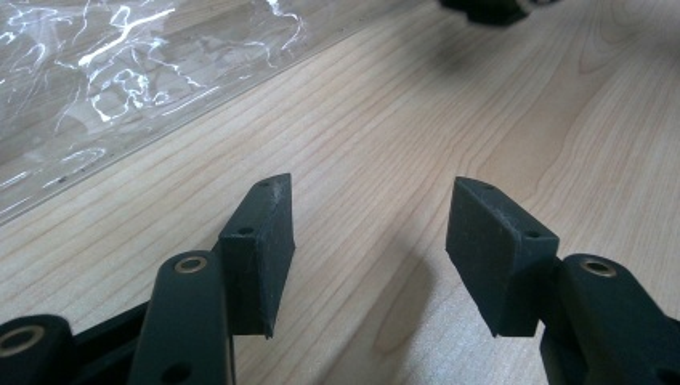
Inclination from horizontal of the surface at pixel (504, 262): 84°
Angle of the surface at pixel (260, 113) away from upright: 90°
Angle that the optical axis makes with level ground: 58°
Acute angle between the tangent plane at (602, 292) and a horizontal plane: 36°
